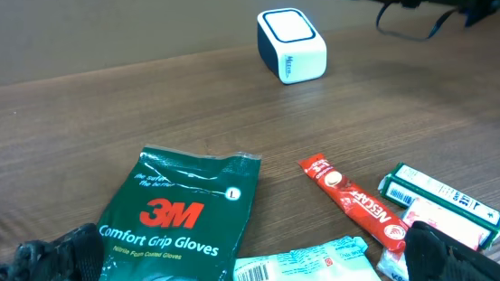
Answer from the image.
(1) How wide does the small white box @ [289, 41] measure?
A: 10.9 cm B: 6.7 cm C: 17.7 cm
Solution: A
